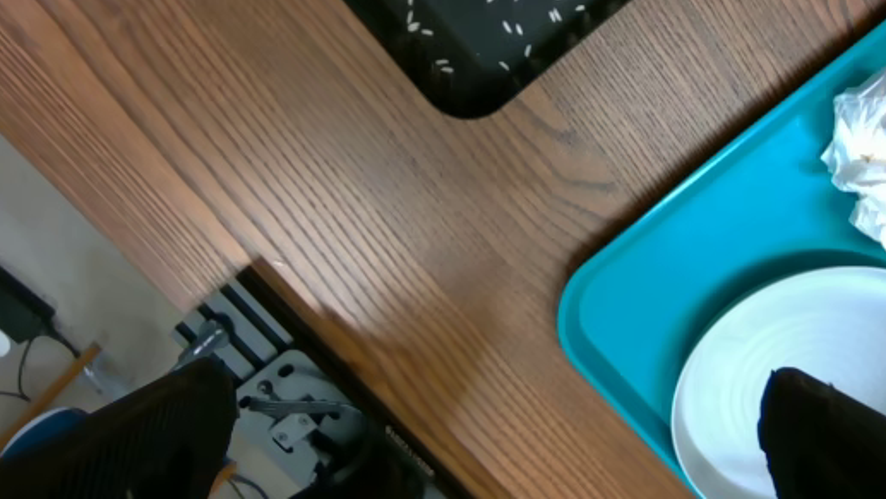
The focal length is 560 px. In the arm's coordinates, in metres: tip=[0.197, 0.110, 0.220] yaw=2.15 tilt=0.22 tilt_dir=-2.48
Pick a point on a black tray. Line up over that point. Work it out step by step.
Black tray: at (456, 38)
Spot straight below the gripper: (505, 155)
Gap right in the image ≈ -0.028 m
Gap up in the image ≈ 0.064 m
Image right, in the arm's axes = (cos(yaw), sin(yaw)) = (cos(2.15), sin(2.15)) = (-0.547, 0.837)
Image up, in the arm's axes = (-sin(yaw), cos(yaw)) = (-0.837, -0.547)
Move = gap right × image right + gap up × image up = -0.028 × (-0.547, 0.837) + 0.064 × (-0.837, -0.547) = (-0.038, -0.058) m
New position = tip + move = (0.197, 0.110) + (-0.038, -0.058) = (0.159, 0.052) m
Distance to move = √((-0.038)² + (-0.058)²) = 0.069 m
Lined up already (within 0.02 m)? 0.069 ≥ 0.02, so no
